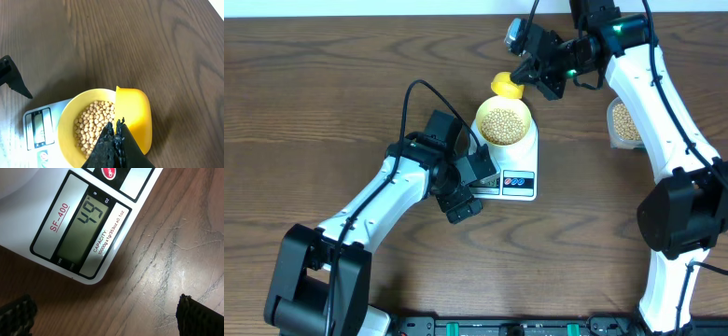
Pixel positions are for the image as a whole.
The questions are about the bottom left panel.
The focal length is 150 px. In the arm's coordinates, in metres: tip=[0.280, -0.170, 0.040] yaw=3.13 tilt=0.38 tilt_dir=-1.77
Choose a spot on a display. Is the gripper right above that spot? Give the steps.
Display: at (86, 227)
Spot straight below the gripper: (102, 282)
Error right in the image ≈ -0.015 m
Error up in the image ≈ 0.051 m
Image right, in the arm's axes = (cos(yaw), sin(yaw)) = (cos(3.13), sin(3.13)) = (-1.000, 0.012)
Image up, in the arm's axes = (-sin(yaw), cos(yaw)) = (-0.012, -1.000)
Move = error right × image right + error up × image up = -0.015 × (-1.000, 0.012) + 0.051 × (-0.012, -1.000) = (0.014, -0.051) m
Goal = tip + move = (0.280, -0.170) + (0.014, -0.051) = (0.294, -0.221) m
Distance to move = √(0.014² + (-0.051)²) = 0.053 m
Lined up (within 0.02 m)? 0.053 ≥ 0.02, so no
